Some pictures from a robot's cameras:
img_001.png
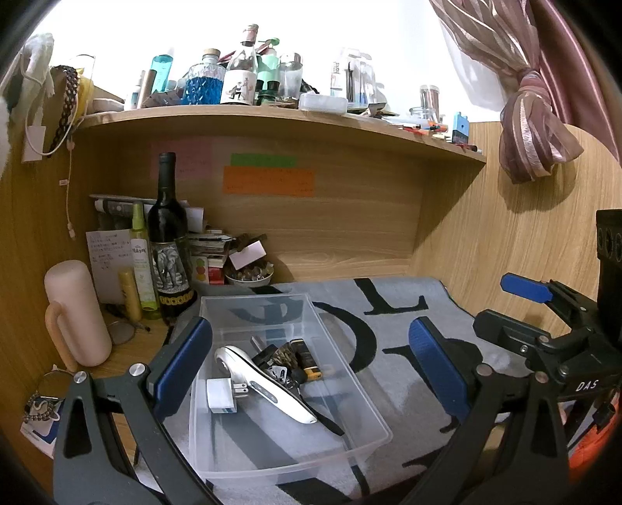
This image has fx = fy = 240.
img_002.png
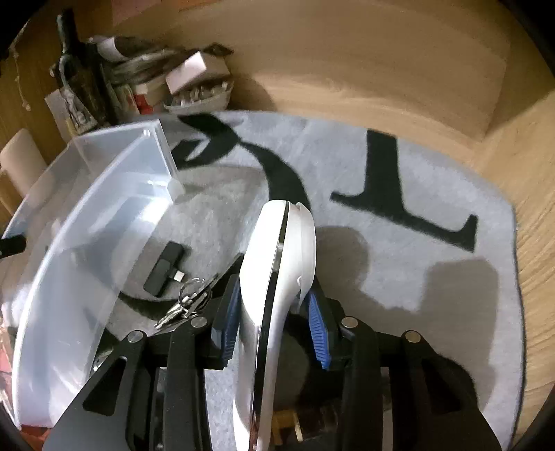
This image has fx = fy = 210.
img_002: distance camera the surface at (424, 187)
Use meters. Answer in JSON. {"value_m": 0.183}
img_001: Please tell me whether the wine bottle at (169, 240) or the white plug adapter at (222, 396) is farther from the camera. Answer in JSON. {"value": "wine bottle"}
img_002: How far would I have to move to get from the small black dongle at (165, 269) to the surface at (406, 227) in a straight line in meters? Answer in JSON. {"value_m": 0.198}
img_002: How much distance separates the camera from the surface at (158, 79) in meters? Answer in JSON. {"value_m": 0.228}
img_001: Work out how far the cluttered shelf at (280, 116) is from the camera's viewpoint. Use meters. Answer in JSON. {"value_m": 0.282}
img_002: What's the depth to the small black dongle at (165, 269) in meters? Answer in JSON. {"value_m": 0.143}
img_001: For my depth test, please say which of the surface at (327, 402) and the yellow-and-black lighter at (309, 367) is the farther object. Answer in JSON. {"value": "yellow-and-black lighter at (309, 367)"}
